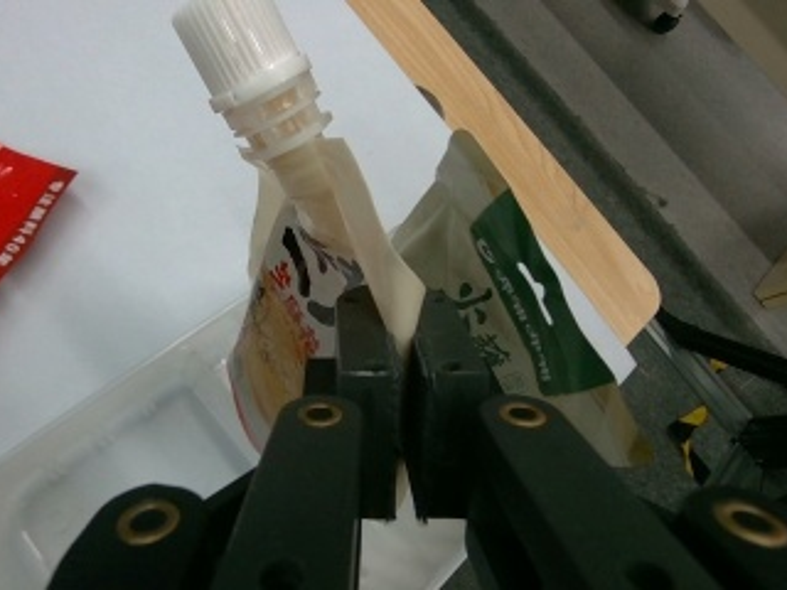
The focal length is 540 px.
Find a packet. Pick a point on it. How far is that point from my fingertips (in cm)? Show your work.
Where the fingertips would meet: pixel (385, 325), depth: about 11.2 cm
Packet: pixel (466, 239), depth: about 22.9 cm
Ahead = object depth - fingertip depth = 22.9 - 11.2 = 11.7 cm
Right of the fingertips: about 4.4 cm
Down from the fingertips: about -3.0 cm
Distance = sqrt(ahead^2 + right^2 + down^2) = sqrt(11.7^2 + 4.4^2 + (-3.0)^2) = 12.9 cm
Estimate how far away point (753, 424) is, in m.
1.166
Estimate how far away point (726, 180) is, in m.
1.431
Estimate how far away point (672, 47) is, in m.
1.553
